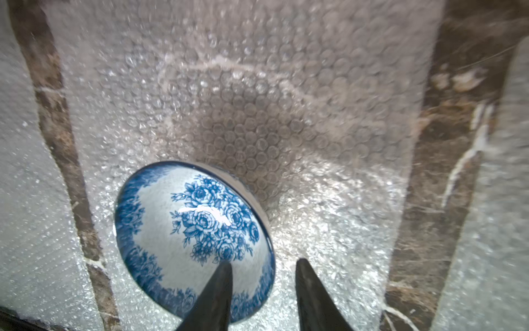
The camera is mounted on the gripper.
[INFO] fingertip plane to the blue-patterned bowl near (191, 219): 6.7cm.
[INFO] tool-frame planar TCP move to the bubble wrap near (278, 91): Right by 1.0cm; up by 7.1cm.
[INFO] required lateral move for the blue-patterned bowl near (191, 219): Left.
[INFO] end effector to the bubble wrap near (278, 91) axial: 9.0cm.
